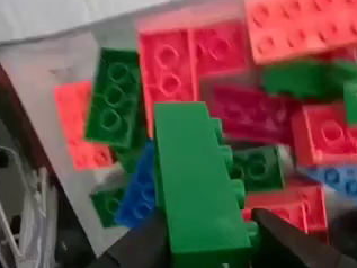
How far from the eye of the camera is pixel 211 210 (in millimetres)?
92

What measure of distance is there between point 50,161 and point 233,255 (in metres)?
0.265

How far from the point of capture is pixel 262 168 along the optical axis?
22.7 centimetres

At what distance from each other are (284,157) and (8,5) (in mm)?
236

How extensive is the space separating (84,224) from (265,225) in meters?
0.245

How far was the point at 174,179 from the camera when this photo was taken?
100 mm

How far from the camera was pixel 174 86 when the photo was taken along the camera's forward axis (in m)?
0.219

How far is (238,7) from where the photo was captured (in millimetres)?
251

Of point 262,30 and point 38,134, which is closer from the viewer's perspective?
point 262,30

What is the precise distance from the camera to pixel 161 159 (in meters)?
0.106

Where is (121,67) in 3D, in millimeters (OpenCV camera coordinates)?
(-38, -43, 245)

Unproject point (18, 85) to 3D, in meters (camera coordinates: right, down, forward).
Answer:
(-0.132, -0.040, 0.306)

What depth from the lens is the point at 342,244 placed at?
9.75 inches

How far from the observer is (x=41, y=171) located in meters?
0.316

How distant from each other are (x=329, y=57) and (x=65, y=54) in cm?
19.4

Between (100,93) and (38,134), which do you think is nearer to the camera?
(100,93)

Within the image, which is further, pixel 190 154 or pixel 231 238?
pixel 190 154

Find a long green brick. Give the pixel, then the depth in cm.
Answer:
[198,201], 9.4 cm
